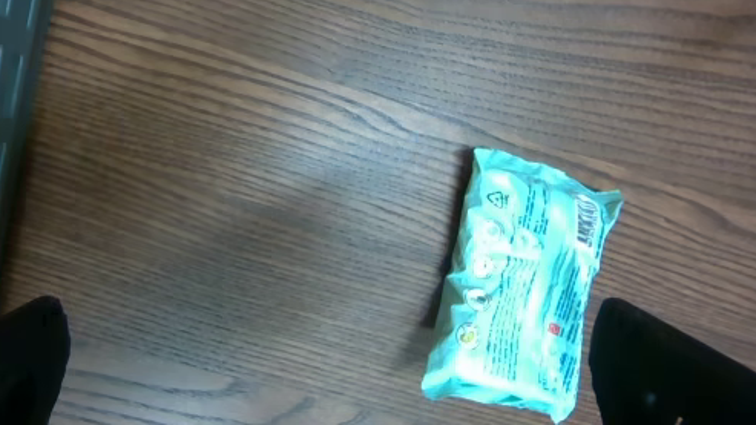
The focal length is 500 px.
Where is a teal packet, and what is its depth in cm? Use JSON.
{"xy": [537, 223], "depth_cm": 25.0}
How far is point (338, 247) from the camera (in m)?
0.266
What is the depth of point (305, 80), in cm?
26.4
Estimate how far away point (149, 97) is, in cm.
25.6
